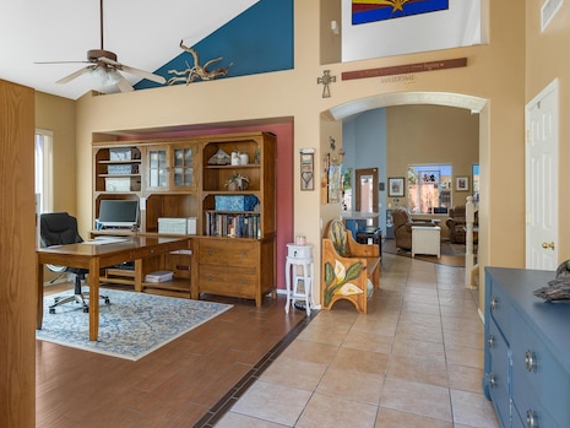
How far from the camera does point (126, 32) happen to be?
4.54 m

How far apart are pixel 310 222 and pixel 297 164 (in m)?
0.73

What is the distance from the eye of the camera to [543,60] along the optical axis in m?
2.88

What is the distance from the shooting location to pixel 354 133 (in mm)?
12079

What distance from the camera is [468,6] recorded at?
6.01 metres

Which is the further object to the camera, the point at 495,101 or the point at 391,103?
the point at 391,103

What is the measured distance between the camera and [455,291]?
5.17m

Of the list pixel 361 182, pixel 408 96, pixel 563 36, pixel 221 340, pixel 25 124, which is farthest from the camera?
pixel 361 182

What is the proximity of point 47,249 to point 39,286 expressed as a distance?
0.41 meters

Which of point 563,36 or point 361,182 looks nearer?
point 563,36

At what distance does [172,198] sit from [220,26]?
2.65 metres

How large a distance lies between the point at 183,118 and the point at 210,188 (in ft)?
3.50

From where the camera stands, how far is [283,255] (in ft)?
16.1

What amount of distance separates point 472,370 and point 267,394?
1619mm

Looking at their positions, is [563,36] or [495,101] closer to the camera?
[563,36]

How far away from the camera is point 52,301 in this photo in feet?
14.5

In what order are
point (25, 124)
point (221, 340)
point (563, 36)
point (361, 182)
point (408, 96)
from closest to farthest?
point (25, 124) < point (563, 36) < point (221, 340) < point (408, 96) < point (361, 182)

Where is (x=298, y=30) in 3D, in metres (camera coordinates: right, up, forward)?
(0.16, 2.28, 4.30)

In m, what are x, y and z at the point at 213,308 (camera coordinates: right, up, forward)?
(-0.86, -1.14, 4.30)

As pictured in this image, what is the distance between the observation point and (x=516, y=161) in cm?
352

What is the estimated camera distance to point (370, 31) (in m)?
6.34

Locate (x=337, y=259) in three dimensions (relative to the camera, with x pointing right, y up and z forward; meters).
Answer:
(0.61, -0.53, 4.18)

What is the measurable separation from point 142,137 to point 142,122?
552 millimetres
